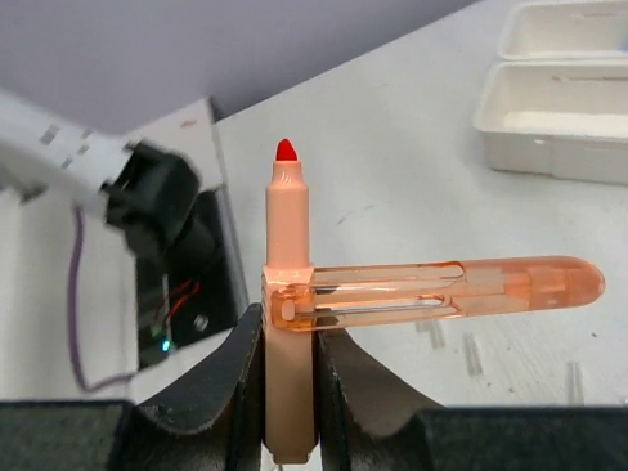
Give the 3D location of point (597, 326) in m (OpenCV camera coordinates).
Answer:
(0.215, 0.069, 0.388)

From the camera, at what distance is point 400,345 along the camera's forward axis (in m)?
0.428

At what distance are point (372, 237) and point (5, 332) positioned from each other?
0.448m

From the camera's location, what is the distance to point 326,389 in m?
0.084

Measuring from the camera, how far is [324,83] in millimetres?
680

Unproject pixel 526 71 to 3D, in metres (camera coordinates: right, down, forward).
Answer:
(0.206, -0.159, 0.495)

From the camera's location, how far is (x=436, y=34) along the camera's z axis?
665 mm

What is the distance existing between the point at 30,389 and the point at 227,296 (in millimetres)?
238

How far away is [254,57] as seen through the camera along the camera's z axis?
27.79 inches

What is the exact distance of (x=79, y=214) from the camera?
0.671 meters

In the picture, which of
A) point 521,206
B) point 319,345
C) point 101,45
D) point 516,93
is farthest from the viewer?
point 101,45

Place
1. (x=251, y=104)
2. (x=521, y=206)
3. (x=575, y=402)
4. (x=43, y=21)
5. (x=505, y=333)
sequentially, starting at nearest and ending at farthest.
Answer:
(x=575, y=402), (x=505, y=333), (x=521, y=206), (x=43, y=21), (x=251, y=104)

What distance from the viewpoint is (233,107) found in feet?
2.477

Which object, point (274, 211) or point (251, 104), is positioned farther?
point (251, 104)

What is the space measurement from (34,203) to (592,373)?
722 millimetres

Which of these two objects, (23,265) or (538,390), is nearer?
(538,390)

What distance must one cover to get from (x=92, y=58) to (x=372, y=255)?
0.455 metres

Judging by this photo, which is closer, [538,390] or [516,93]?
[538,390]

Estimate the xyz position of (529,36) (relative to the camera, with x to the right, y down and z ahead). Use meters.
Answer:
(0.236, -0.217, 0.560)

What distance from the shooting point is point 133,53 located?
2.160ft

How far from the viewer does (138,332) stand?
20.57 inches

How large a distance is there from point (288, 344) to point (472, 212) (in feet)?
1.325

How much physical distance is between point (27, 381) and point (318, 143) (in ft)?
1.382
